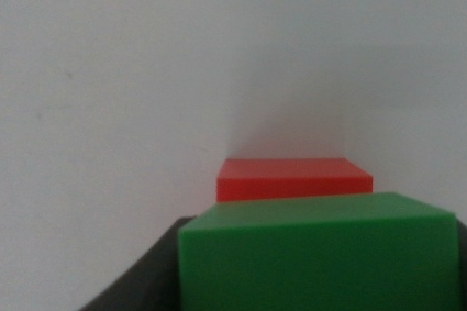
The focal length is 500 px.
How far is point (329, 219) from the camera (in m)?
0.099
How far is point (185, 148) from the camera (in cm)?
19.9
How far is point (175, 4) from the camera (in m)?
0.197
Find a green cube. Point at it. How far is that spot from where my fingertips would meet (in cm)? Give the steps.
Where the fingertips would meet: at (324, 249), depth ≈ 11.9 cm
Green cube: at (321, 259), depth ≈ 9.5 cm
Ahead = object depth - fingertip depth = 9.5 - 11.9 = -2.4 cm
Right of the fingertips ≈ -0.1 cm
Down from the fingertips ≈ -0.4 cm
Distance = √(ahead² + right² + down²) = √((-2.4)² + (-0.1)² + (-0.4)²) = 2.4 cm
